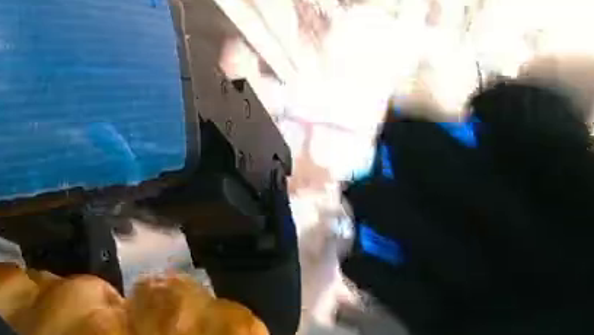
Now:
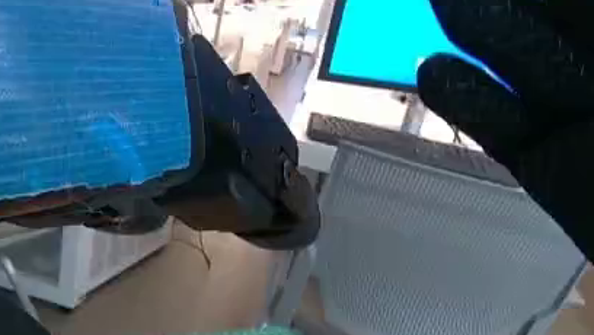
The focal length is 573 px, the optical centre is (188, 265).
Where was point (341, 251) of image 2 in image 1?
out of view
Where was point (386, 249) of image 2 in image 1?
out of view
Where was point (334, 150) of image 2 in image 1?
out of view
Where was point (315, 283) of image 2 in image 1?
out of view
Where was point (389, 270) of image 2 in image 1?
out of view
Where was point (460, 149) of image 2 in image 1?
out of view
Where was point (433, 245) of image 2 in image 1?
out of view
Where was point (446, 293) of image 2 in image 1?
out of view
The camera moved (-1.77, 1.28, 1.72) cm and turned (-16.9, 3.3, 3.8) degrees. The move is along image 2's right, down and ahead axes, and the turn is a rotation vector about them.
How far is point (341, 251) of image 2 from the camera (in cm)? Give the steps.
Same point in image 1: out of view, so can't triangulate
Depth ≈ 103.9 cm
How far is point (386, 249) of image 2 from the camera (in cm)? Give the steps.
Same point in image 1: out of view, so can't triangulate
Depth ≈ 101.7 cm
